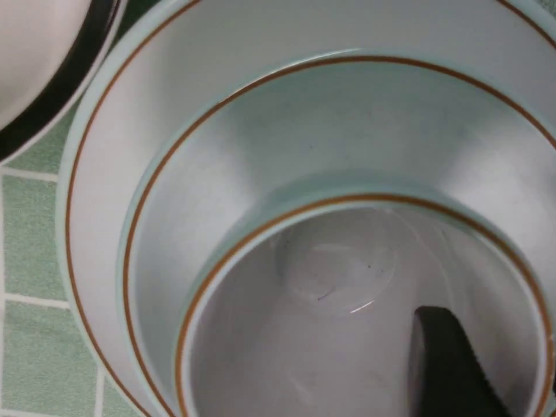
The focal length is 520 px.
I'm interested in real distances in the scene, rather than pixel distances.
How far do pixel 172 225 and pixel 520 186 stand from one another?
0.087m

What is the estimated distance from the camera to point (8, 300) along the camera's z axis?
0.196 metres

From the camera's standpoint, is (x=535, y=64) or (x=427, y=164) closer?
(x=427, y=164)

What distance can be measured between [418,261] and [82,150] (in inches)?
4.21

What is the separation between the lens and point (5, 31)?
167 millimetres

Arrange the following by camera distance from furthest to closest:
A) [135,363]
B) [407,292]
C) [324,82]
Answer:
[407,292] > [135,363] > [324,82]

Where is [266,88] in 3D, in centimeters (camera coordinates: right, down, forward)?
(-0.3, -2.8, 12.2)

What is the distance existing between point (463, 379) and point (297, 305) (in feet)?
0.290

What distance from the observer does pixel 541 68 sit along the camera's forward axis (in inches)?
5.80

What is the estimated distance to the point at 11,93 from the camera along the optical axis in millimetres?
165

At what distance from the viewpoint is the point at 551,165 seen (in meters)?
0.124

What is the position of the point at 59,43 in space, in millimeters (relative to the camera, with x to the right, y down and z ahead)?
(-64, -49, 159)

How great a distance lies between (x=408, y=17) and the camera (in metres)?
0.150

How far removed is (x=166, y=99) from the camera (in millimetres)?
158

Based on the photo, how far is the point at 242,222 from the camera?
129 millimetres

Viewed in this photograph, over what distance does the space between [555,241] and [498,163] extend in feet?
0.087

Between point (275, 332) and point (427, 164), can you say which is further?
point (275, 332)

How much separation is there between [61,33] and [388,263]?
0.401 ft

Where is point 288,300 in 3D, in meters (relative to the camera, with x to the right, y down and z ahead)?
(0.003, 0.030, 0.170)

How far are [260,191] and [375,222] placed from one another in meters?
0.053

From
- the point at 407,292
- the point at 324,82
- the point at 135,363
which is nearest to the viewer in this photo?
the point at 324,82

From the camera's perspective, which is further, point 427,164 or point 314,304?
point 314,304

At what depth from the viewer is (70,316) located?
0.196m
